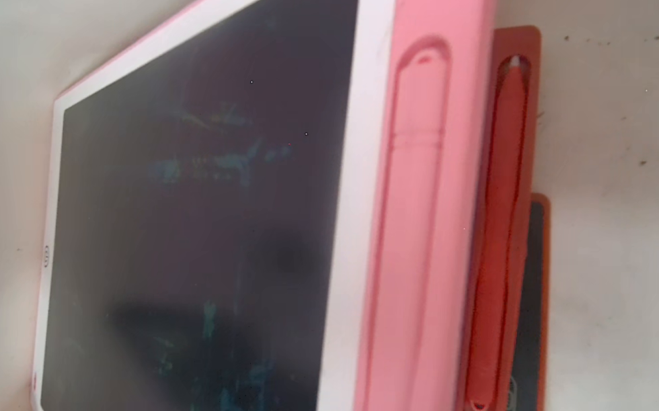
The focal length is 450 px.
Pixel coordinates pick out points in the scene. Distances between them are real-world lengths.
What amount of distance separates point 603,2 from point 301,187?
142 mm

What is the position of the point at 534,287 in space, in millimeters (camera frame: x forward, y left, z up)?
(181, -73, -29)

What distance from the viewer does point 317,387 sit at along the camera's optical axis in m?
0.087

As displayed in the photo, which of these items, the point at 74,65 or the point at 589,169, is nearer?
the point at 589,169

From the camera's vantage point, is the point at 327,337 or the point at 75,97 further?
the point at 75,97

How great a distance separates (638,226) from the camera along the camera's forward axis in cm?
17.2

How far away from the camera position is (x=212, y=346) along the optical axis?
122mm

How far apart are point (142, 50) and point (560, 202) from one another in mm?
171

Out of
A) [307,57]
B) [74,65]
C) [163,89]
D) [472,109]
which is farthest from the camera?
[74,65]

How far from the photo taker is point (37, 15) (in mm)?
213

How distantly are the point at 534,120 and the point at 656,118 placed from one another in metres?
0.040

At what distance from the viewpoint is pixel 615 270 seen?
174 mm

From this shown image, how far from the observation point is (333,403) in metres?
0.083

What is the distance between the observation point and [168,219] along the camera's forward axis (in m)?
0.149

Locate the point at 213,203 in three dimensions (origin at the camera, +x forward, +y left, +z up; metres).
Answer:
(0.129, 0.035, 0.000)

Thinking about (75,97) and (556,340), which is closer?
(556,340)

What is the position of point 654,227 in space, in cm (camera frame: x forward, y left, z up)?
(17.1, -10.6, -0.8)

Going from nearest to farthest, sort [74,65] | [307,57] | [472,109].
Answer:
[472,109]
[307,57]
[74,65]

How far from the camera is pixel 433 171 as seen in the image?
0.242 feet

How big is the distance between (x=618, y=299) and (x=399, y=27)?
13.7 centimetres

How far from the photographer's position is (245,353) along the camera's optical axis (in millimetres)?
109

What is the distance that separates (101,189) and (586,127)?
0.199 meters

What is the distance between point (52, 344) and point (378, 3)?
0.843ft
